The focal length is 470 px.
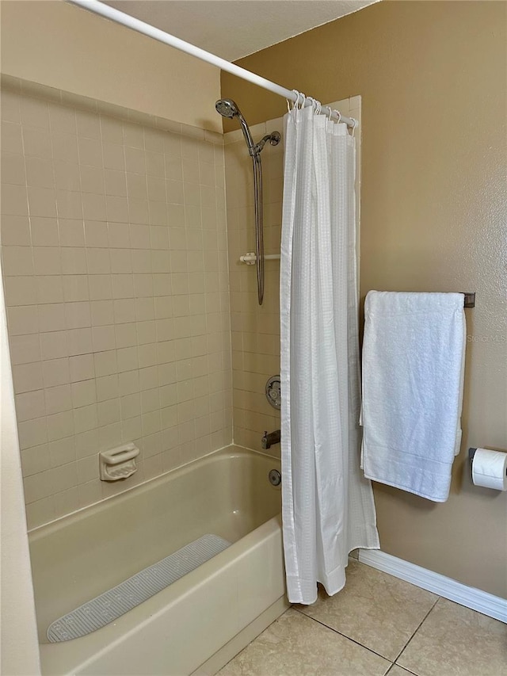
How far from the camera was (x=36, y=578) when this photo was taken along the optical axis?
1.76m

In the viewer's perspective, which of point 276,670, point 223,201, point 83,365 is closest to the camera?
point 276,670

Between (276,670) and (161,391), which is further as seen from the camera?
(161,391)

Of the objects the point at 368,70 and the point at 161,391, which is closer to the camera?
the point at 368,70

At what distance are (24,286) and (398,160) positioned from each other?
1.50 m

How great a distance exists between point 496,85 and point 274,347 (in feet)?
4.54

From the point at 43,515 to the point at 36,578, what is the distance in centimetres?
22

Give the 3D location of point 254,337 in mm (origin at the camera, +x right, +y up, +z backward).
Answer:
(6, 4, -2453)

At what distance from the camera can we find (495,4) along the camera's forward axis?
156cm

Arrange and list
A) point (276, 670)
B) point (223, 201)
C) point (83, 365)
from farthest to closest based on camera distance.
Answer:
point (223, 201) → point (83, 365) → point (276, 670)

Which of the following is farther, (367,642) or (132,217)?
(132,217)

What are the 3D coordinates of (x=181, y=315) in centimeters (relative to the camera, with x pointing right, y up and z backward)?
(-35, 11, -230)

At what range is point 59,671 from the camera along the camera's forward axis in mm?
1188

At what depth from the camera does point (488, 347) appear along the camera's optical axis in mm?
1718

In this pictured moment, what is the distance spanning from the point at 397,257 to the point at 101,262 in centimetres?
121

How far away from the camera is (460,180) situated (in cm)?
171

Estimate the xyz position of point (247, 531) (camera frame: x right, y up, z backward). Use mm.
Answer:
(-30, -969, -2377)

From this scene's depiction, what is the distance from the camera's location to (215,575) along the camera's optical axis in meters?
1.56

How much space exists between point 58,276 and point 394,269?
4.34ft

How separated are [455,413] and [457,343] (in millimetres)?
247

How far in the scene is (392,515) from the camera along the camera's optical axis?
2.06 m

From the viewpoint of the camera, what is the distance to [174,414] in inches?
90.8

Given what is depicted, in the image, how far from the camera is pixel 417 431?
1.77 meters
